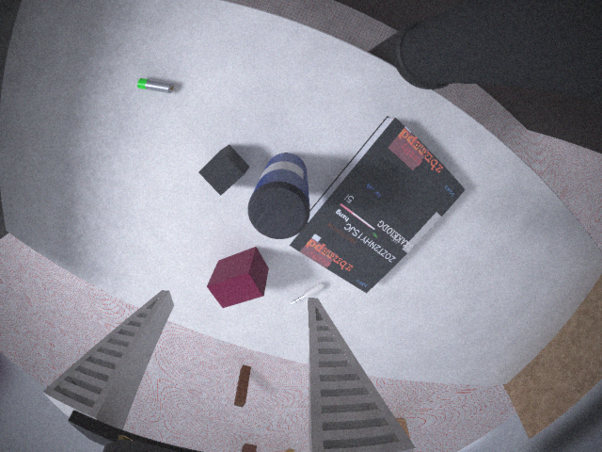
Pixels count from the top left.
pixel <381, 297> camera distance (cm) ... 43.9
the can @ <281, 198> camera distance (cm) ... 21.9
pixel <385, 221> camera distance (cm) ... 34.2
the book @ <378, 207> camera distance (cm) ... 33.4
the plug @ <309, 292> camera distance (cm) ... 41.8
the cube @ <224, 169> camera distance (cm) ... 30.3
